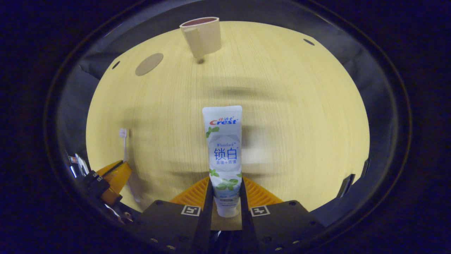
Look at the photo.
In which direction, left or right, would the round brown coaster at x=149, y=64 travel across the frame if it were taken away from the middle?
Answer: Left
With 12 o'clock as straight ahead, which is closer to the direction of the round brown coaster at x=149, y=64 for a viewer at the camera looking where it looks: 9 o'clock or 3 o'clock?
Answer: 9 o'clock
